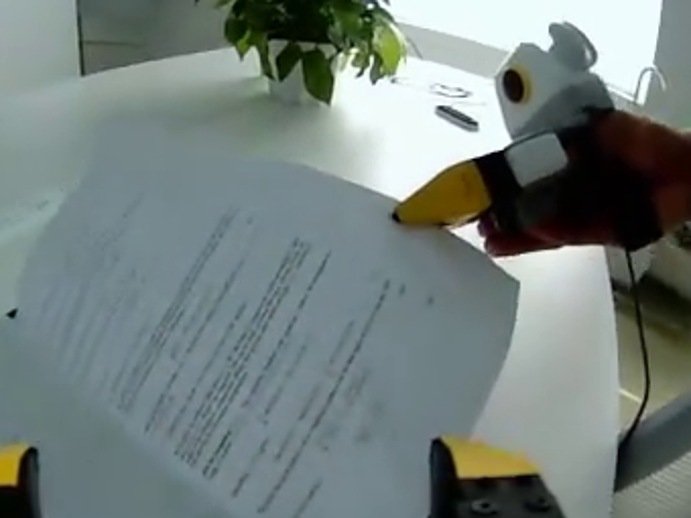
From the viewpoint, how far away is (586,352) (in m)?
0.345

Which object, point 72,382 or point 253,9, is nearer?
point 72,382

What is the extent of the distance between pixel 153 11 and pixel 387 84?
7.801 ft

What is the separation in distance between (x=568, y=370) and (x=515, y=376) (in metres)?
0.061

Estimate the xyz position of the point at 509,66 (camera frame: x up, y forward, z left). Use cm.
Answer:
(12.7, 25.8, -11.9)

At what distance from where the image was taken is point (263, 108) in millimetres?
751

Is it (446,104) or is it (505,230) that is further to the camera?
(446,104)

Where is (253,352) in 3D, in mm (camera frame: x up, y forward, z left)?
(-48, 212, 46)

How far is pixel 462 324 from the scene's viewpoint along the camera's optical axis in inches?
8.09

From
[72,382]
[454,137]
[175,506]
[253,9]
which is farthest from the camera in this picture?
[454,137]

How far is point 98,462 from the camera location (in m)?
0.180

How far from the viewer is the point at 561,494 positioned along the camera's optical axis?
0.744 ft

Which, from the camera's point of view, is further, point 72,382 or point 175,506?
point 72,382

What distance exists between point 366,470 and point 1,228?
1.334 ft

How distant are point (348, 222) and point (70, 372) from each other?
19.0 centimetres

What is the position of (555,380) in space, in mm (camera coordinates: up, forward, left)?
(-96, 311, -177)

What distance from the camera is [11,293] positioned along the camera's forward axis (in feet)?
0.878

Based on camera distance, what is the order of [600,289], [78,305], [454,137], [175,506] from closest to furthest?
[175,506] < [78,305] < [600,289] < [454,137]

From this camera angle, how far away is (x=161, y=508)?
0.564 feet

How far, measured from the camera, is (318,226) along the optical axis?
22.8cm

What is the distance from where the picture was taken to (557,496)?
8.88 inches

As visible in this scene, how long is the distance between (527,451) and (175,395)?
0.752ft

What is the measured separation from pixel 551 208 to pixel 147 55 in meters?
3.283
